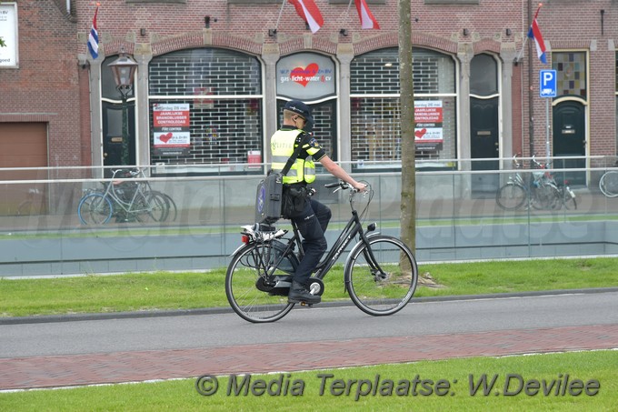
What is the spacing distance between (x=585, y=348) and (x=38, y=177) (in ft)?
60.1

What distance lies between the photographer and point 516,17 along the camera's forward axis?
3150cm

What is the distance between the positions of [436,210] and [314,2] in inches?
594

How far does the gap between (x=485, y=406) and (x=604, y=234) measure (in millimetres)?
11182

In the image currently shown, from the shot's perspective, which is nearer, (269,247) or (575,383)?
(575,383)

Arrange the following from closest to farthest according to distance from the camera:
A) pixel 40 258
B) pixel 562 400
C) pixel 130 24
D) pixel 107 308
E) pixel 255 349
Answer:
pixel 562 400 → pixel 255 349 → pixel 107 308 → pixel 40 258 → pixel 130 24

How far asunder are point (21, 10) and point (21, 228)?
14973 mm

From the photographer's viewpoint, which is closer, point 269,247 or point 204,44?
point 269,247

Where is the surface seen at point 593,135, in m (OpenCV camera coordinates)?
(8.19, -2.04, 31.75)

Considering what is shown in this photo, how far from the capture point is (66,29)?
28.6 meters

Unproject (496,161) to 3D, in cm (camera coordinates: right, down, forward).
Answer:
(412, -98, 2428)

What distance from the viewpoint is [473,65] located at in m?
31.3

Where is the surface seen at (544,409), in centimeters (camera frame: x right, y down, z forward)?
(118, 102, 555)

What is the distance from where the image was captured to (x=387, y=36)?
30422 mm

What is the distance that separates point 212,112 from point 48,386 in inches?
909

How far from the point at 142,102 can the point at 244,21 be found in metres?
3.53

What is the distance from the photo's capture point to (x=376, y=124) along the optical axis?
30.9 m

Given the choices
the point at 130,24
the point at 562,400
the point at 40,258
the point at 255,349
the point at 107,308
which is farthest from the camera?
the point at 130,24

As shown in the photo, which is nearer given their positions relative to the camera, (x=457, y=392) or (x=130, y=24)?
(x=457, y=392)

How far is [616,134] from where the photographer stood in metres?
32.2

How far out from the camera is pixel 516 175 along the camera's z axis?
1581 centimetres

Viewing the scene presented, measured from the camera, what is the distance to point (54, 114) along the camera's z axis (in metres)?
28.8

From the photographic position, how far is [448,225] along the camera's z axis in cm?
1589
